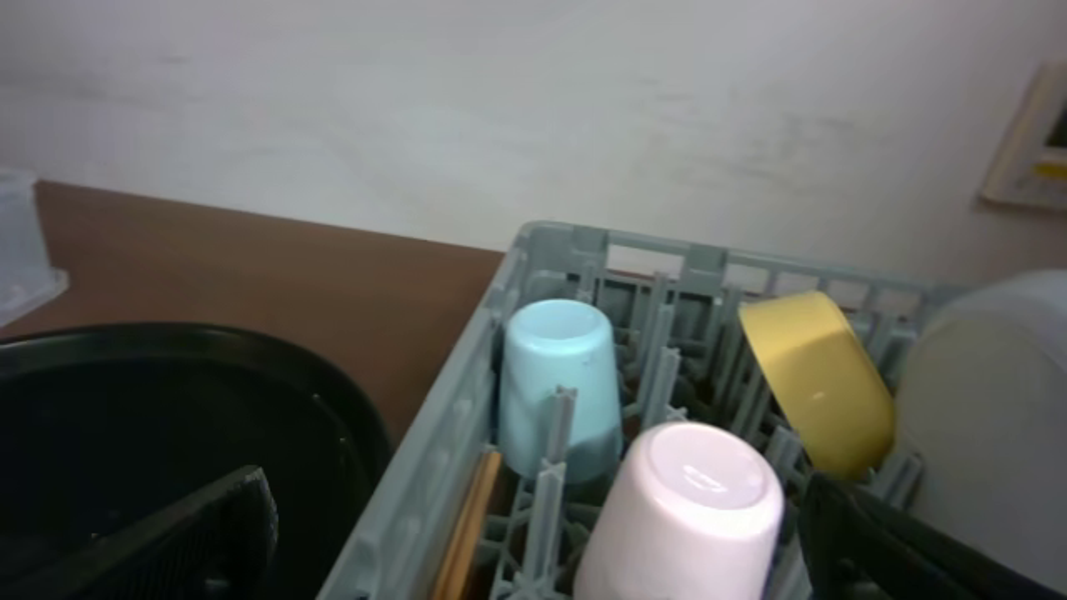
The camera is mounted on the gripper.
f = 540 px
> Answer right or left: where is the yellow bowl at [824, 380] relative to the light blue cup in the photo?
right
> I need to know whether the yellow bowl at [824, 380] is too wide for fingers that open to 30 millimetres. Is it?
yes
